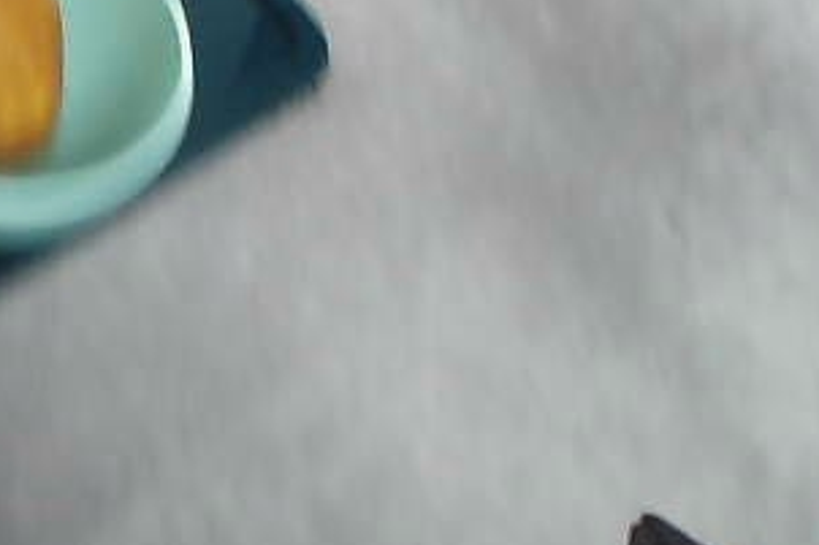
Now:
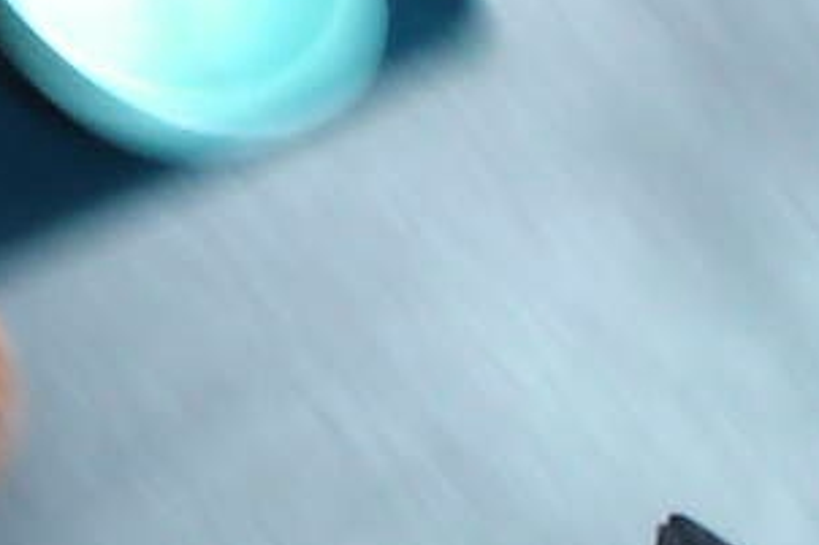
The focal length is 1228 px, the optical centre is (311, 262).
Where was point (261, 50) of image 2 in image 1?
[103, 126]
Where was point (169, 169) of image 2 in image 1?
[15, 260]
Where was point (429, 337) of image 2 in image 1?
[304, 402]
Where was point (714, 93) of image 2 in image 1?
[582, 119]
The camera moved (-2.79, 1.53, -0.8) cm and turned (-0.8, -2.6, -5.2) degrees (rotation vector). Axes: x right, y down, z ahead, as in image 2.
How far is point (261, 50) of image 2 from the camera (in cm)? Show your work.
Match in image 1: (103, 126)
Lens distortion: small
Corrected for the turn = (103, 126) rotated by (0.8, 2.6, 5.2) degrees = (173, 94)
Disparity in x = 173 - 261 = -88 px
Pixels from centre = 173 - 311 = -138 px
Depth = (focal length * move right - pixels from centre * move ahead) / disparity = (1228 * (-2.79) - (-138) * (-0.8)) / (-88) = (-3426.12 - 110.4) / (-88) = -3536.52 / (-88) = 40.2 cm
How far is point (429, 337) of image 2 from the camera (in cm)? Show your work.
Match in image 1: (304, 402)
Lens distortion: small
Corrected for the turn = (304, 402) rotated by (0.8, 2.6, 5.2) degrees = (348, 386)
Disparity in x = 348 - 429 = -81 px
Pixels from centre = 348 - 311 = 37 px
Depth = (focal length * move right - pixels from centre * move ahead) / disparity = (1228 * (-2.79) - 37 * (-0.8)) / (-81) = (-3426.12 - (-29.6)) / (-81) = -3396.52 / (-81) = 41.9 cm
